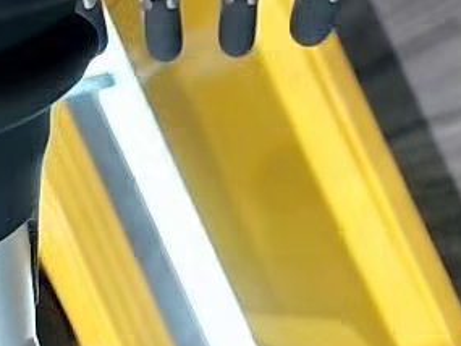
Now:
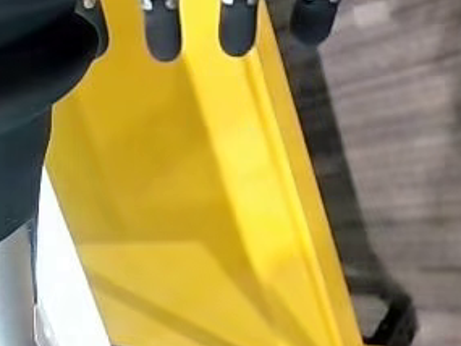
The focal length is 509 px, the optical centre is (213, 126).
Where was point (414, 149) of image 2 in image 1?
out of view
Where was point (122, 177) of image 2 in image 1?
[278, 263]
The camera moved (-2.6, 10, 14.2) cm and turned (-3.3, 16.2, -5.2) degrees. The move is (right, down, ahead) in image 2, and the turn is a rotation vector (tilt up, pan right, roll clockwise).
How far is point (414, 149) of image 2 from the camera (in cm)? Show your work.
Match in image 1: out of view, so can't triangulate
Depth by eye ~ 60.4 cm
